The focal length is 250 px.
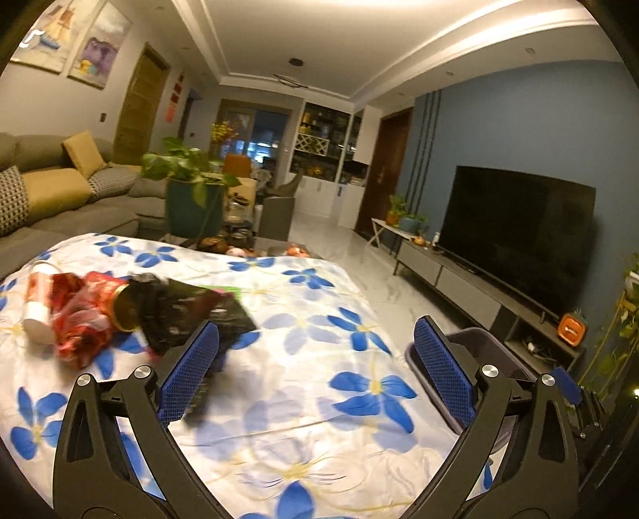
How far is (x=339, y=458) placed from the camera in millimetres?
145

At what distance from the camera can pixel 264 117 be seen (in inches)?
172.19

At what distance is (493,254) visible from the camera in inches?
59.98

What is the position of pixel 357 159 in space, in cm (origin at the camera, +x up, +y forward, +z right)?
(180.6, 432.6, 77.1)

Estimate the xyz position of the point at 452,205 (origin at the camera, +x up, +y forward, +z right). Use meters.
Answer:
(0.476, 2.020, 1.288)

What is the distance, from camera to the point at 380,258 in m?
2.950

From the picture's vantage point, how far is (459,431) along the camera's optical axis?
0.601 feet

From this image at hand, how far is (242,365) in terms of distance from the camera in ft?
0.747

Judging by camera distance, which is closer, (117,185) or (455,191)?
(117,185)

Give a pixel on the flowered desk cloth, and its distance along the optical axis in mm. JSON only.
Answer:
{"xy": [320, 399], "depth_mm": 199}

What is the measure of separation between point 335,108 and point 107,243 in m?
5.092

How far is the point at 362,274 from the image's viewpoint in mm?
2328

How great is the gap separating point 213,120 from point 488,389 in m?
5.374

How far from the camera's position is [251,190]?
6.660 feet

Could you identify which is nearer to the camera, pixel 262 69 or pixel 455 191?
pixel 455 191

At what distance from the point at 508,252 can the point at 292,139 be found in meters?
4.379

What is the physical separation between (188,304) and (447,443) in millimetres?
286

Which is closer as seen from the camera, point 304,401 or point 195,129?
point 304,401
